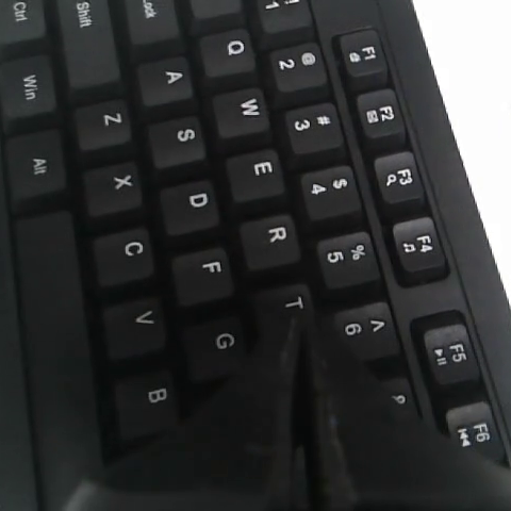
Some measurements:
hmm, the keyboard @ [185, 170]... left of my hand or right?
left
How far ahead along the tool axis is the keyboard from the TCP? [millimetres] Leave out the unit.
41
